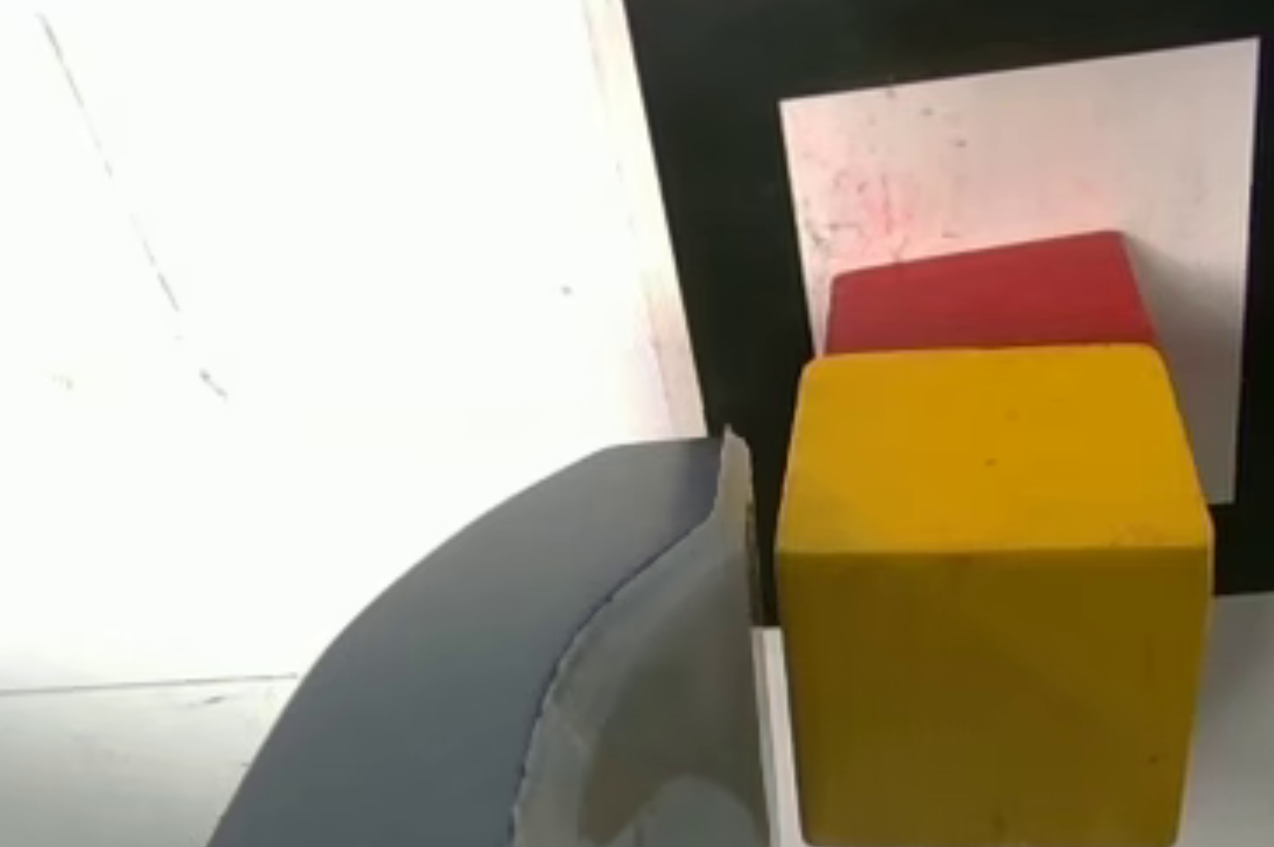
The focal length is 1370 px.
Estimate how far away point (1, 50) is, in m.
0.19
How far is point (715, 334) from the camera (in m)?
0.20
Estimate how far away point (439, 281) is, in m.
0.20
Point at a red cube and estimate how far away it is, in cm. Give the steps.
Position in the image: (988, 295)
Opposite edges: (829, 298), (1140, 288)
Apparent size = sqrt((1140 - 829)**2 + (298 - 288)**2) = 311 px
Actual size ~ 4.1 cm
Distance = focal length * actual size / apparent size = 1370 * 4.1 / 311 = 18.1 cm
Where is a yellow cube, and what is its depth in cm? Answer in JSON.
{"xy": [988, 600], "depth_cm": 12.3}
